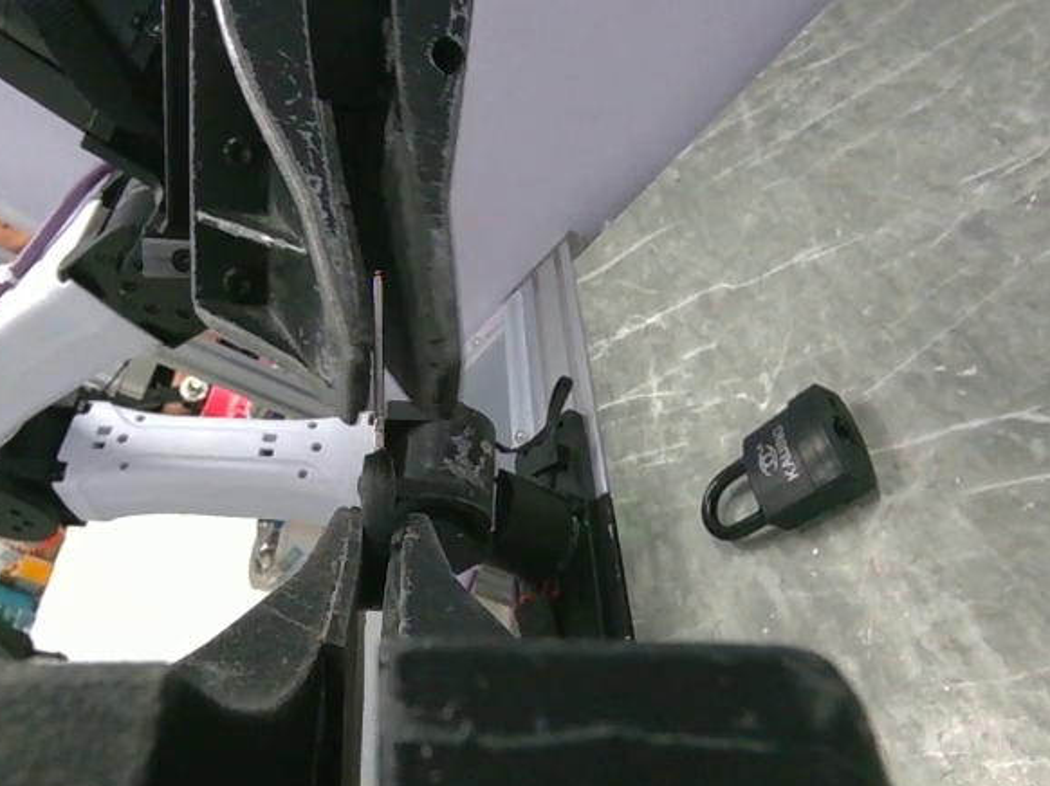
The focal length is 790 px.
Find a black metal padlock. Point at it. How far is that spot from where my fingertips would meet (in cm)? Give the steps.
Where the fingertips would meet: at (389, 527), depth: about 14.9 cm
Black metal padlock: at (807, 464), depth: about 36.1 cm
Forward = object depth - fingertip depth = 36.1 - 14.9 = 21.2 cm
Right of the fingertips: about 18.5 cm
Down from the fingertips: about -0.2 cm
Distance = sqrt(forward^2 + right^2 + down^2) = sqrt(21.2^2 + 18.5^2 + (-0.2)^2) = 28.1 cm
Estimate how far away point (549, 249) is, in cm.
71.0
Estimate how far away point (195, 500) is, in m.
0.46
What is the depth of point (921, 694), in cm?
30.4
